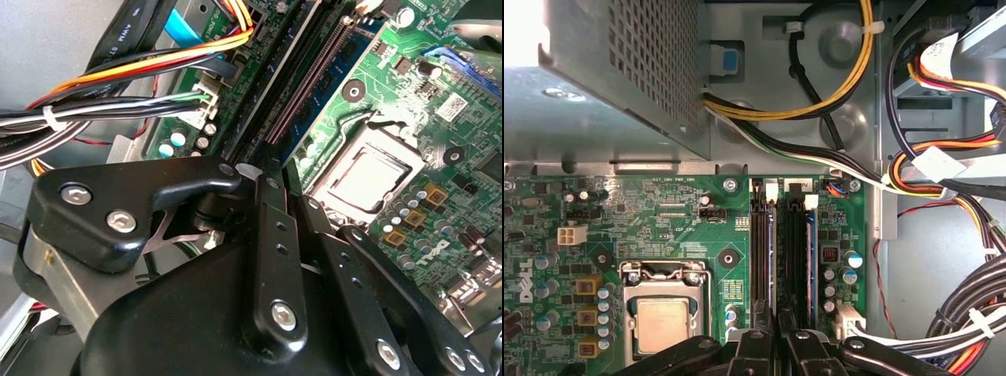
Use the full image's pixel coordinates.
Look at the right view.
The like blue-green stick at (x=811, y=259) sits 0.165 m from the camera.
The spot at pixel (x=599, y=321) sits 0.176 m from the camera.
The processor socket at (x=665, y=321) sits 0.178 m from the camera.
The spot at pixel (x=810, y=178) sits 0.175 m from the camera.
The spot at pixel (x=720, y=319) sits 0.182 m from the camera.
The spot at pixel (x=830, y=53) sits 0.192 m from the camera.
